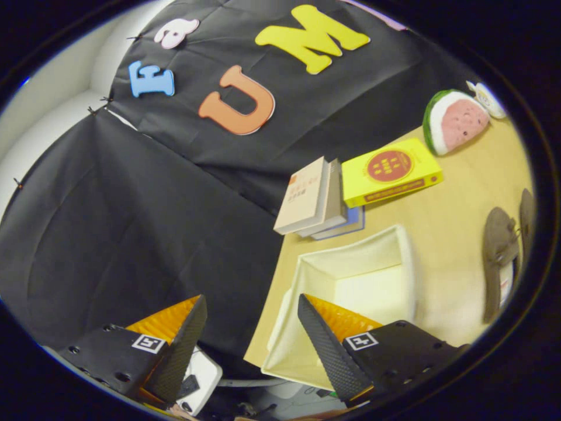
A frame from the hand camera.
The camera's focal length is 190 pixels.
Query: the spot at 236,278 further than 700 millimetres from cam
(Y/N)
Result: Y
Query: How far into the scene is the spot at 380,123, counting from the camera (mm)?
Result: 602
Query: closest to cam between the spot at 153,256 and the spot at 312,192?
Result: spot at 312,192
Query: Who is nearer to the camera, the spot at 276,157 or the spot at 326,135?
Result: spot at 326,135
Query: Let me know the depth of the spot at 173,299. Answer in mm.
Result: 716
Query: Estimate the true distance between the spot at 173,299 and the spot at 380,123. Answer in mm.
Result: 1301
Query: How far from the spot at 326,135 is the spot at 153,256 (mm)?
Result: 1017
